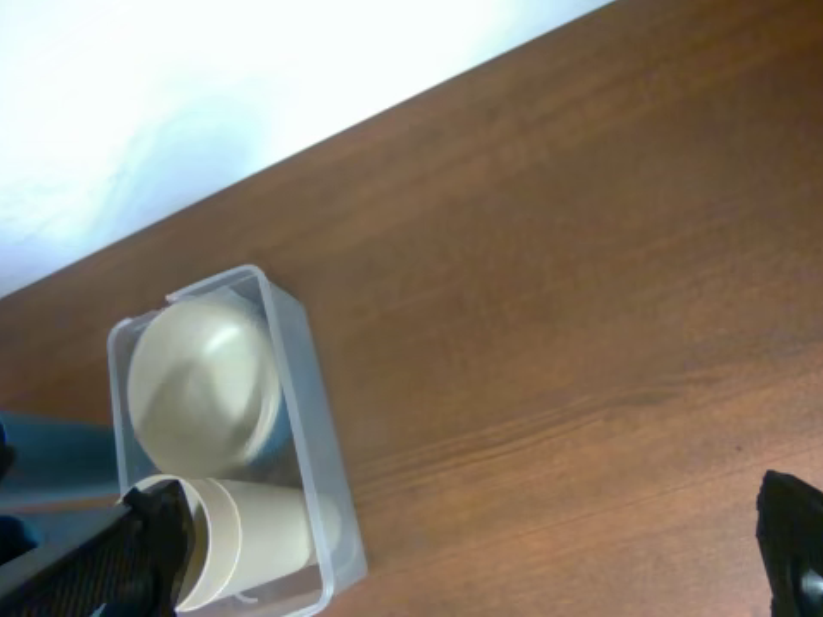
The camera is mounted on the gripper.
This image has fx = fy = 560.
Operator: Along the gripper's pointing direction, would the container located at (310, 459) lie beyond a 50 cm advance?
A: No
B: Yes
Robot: A
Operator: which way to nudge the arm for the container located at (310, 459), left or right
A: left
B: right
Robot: A
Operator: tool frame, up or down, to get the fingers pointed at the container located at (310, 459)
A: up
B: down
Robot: B
